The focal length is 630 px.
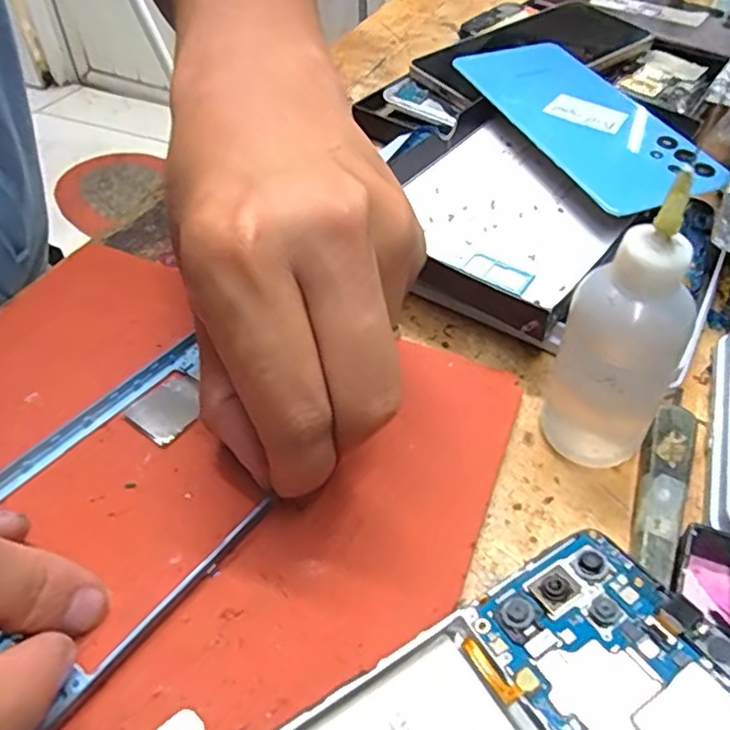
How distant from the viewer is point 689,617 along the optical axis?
0.158 metres

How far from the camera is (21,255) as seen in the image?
0.305m

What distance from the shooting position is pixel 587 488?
0.217 meters

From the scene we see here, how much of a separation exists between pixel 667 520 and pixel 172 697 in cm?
15.0

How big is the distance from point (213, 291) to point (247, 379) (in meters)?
0.023

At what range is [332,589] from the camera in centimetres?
18.9

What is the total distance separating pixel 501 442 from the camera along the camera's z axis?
0.222 m

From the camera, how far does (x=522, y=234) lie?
277 millimetres

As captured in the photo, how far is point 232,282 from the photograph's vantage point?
5.99 inches

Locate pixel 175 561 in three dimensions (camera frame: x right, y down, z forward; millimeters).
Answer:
(-55, 57, 195)

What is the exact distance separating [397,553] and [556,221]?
170mm

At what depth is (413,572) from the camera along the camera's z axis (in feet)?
0.629

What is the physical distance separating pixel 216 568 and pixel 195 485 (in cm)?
3.0

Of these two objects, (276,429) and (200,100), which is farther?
(200,100)

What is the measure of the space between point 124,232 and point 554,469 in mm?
225

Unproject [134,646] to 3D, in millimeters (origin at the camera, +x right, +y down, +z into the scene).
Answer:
(-61, 75, 180)

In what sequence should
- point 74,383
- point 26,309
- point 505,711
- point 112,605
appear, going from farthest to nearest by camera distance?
1. point 26,309
2. point 74,383
3. point 112,605
4. point 505,711

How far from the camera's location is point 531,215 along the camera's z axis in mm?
286

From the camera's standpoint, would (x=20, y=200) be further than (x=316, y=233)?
Yes

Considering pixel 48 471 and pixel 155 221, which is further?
pixel 155 221

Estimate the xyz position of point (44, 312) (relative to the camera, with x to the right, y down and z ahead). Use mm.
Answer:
(-130, -22, 268)

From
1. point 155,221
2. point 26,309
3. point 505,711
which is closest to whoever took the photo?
point 505,711

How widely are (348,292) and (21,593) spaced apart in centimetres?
10.6
